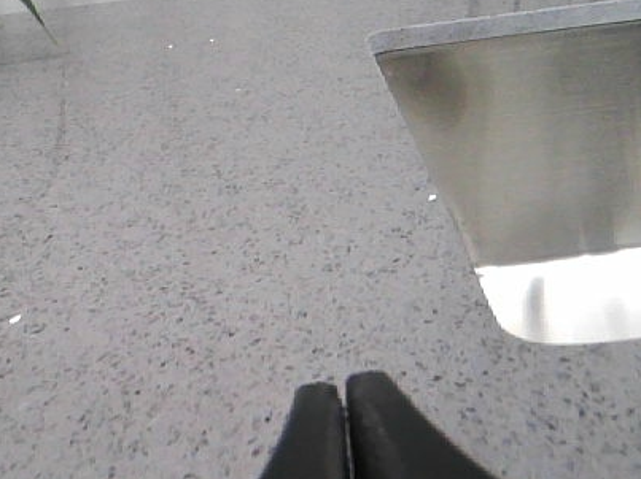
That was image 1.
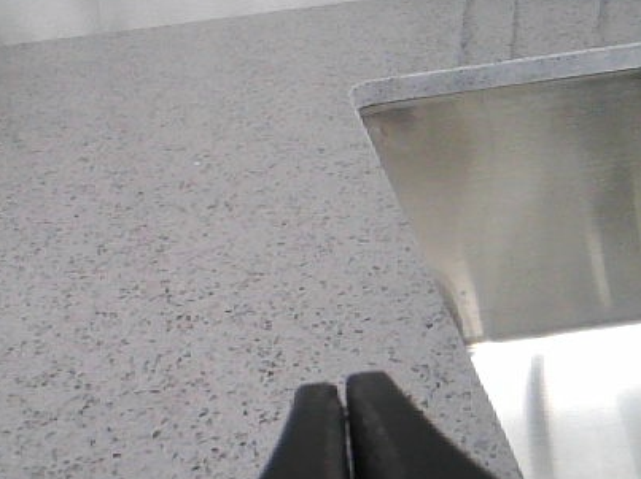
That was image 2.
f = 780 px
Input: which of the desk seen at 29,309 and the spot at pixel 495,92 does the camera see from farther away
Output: The spot at pixel 495,92, it's more distant.
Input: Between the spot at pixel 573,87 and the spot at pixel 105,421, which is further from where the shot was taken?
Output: That would be the spot at pixel 573,87.
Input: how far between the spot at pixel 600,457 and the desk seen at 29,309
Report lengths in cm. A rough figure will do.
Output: About 33cm.
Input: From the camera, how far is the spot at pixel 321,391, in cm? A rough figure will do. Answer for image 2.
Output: The spot at pixel 321,391 sits about 11cm away.
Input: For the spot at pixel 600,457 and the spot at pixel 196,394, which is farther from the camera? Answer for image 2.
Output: The spot at pixel 600,457, by depth.
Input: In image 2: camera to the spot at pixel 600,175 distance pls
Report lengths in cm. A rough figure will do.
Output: About 49cm from the camera.
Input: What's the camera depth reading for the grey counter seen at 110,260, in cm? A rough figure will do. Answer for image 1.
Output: Approximately 31cm.
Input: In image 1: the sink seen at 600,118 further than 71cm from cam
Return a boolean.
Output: false
